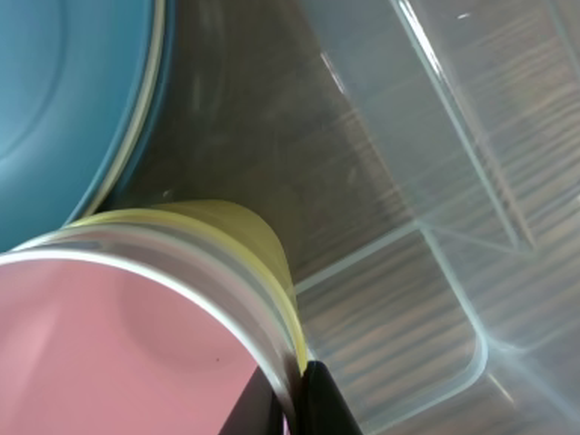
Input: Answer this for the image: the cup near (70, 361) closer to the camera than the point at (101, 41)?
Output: yep
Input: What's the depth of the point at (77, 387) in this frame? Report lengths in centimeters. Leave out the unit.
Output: 13.3
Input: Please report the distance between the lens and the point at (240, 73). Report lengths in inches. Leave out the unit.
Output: 7.7
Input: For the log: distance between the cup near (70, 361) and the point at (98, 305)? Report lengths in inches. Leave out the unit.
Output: 0.7
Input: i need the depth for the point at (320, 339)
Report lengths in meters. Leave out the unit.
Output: 0.213
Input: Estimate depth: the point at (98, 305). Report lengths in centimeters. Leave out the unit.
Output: 14.5
